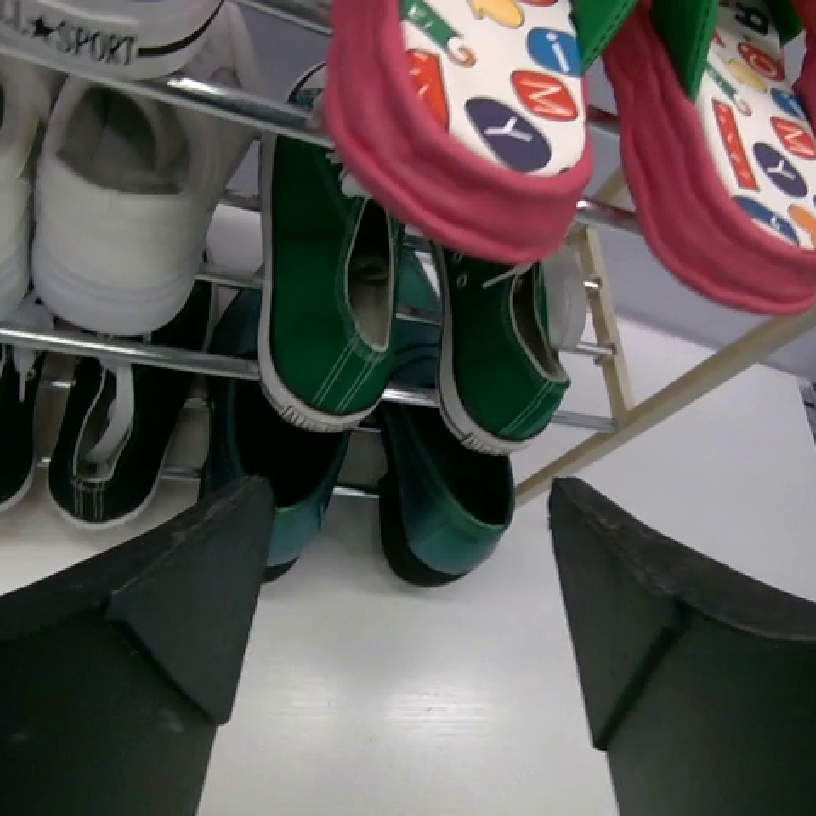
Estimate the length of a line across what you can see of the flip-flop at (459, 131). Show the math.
True span ≈ 7.5 cm
Edge pixels: (330, 131), (585, 131)
Span in the image = 585 - 330 = 255 px
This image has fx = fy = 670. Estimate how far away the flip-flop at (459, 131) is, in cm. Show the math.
Depth = focal length · true span / span in the image = 670 · 7.5 / 255 = 19.7 cm
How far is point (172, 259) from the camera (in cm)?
30.0
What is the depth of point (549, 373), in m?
0.34
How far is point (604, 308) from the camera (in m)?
0.47
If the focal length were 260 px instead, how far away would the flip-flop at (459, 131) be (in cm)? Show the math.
Depth = focal length · true span / span in the image = 260 · 7.5 / 255 = 7.6 cm
